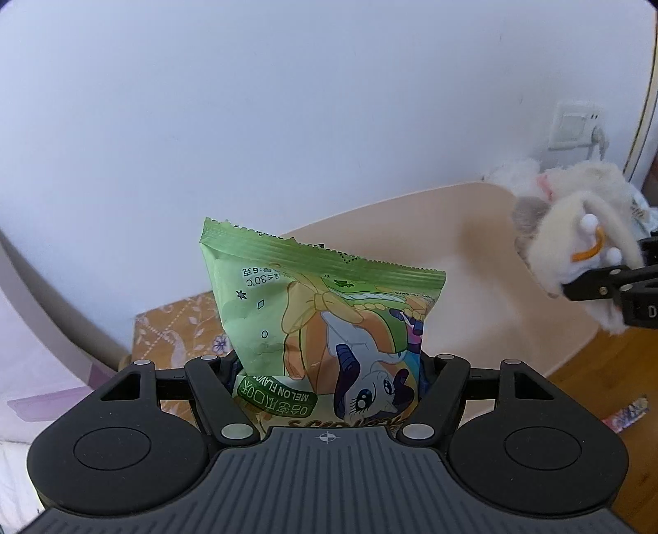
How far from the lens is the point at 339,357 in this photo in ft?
0.30

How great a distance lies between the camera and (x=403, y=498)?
0.132 ft

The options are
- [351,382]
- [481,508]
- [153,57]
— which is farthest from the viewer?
[153,57]

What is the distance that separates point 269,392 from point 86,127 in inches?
12.32

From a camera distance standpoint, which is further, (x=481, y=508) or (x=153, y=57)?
(x=153, y=57)

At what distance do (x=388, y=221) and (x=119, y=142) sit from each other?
301 millimetres

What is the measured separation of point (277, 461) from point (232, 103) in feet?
0.99

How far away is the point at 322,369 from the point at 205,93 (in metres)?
0.28

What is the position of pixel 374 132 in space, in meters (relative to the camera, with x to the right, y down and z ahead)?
(0.054, -0.169, 0.335)

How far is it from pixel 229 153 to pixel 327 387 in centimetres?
27.9

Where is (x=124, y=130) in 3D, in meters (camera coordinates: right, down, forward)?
(-0.208, -0.146, 0.233)

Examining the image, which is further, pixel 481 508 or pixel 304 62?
pixel 304 62

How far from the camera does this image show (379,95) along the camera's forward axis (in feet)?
1.00

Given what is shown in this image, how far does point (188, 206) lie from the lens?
314 millimetres

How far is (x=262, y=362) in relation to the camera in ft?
0.30

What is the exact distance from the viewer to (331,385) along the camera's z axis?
0.09 metres

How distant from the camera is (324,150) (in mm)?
331

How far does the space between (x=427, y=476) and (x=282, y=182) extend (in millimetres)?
335

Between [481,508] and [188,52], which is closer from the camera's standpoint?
[481,508]

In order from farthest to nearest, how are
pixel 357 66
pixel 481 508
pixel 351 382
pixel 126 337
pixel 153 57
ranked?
pixel 126 337 → pixel 357 66 → pixel 153 57 → pixel 351 382 → pixel 481 508

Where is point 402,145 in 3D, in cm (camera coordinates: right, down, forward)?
(9.3, -16.4, 35.9)

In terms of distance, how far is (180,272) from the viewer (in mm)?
363

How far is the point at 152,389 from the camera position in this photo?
0.07 metres
